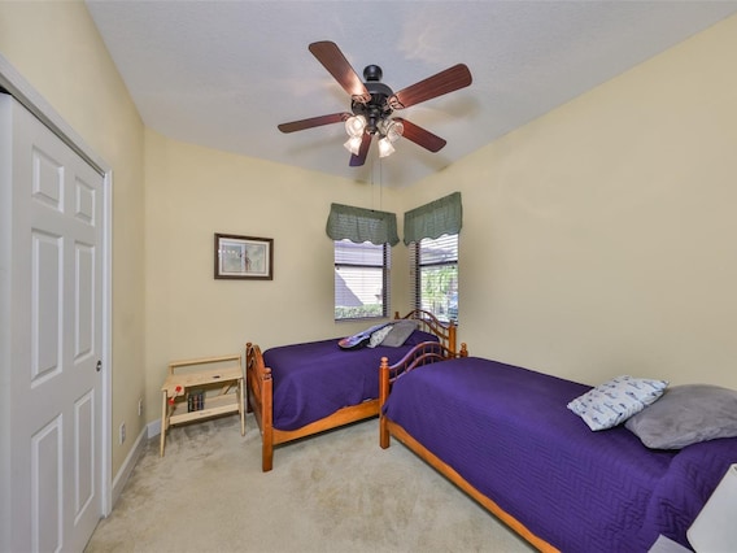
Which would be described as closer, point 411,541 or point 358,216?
point 411,541

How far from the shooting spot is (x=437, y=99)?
2.16 metres

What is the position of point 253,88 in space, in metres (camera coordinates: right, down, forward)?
(-0.81, -1.34, 2.12)

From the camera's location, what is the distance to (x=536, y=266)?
2425 mm

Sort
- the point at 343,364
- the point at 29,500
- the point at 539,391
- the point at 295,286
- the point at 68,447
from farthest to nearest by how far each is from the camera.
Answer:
the point at 295,286, the point at 343,364, the point at 539,391, the point at 68,447, the point at 29,500

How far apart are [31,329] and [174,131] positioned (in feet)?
7.42

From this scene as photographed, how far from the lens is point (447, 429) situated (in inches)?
71.6

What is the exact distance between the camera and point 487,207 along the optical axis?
9.45 feet

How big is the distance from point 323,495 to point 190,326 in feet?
6.72

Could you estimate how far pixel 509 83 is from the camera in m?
1.99

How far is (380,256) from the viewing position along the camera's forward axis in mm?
4074

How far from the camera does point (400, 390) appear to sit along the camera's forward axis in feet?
7.39

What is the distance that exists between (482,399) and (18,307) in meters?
2.13

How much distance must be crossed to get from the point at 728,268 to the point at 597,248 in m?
0.65

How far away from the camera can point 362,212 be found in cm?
380

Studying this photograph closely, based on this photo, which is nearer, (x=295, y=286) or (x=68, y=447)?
(x=68, y=447)

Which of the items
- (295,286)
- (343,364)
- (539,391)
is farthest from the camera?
(295,286)

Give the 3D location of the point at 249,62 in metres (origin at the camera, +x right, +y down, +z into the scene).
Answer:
(-0.74, -1.35, 1.88)

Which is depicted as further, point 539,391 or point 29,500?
point 539,391

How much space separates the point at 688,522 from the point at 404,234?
348 cm

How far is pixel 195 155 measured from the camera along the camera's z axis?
3.00 meters

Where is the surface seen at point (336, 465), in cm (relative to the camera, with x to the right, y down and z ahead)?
(-22, 139, 215)

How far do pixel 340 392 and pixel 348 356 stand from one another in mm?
326
